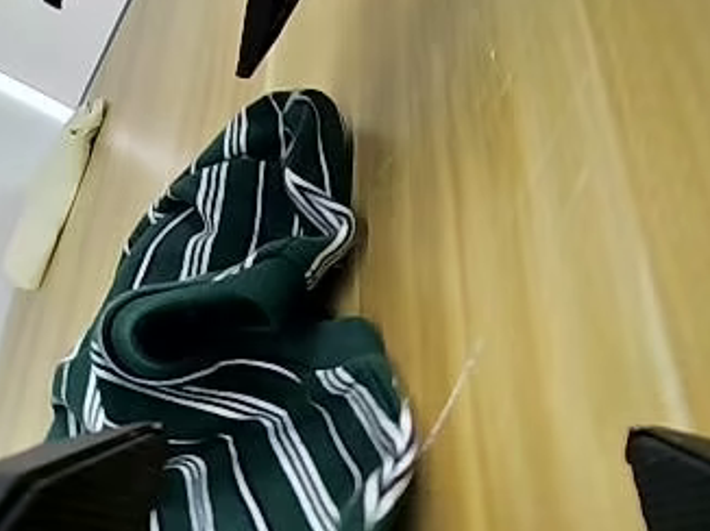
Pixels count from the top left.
Given point (321, 181) and point (273, 416), the farther one from the lens is point (321, 181).
The direct distance between point (530, 181) and point (343, 325) works out to 74 mm.
In this image, point (530, 181) is behind point (591, 236) by roughly 26 mm.
The depth of point (637, 25) is 187 mm.
Taking depth into account, point (321, 181) and point (613, 44) are 115 mm apart.
Measured from the camera, point (343, 325) is 219 mm away.
In camera coordinates, point (613, 44) has a depth of 192 mm.
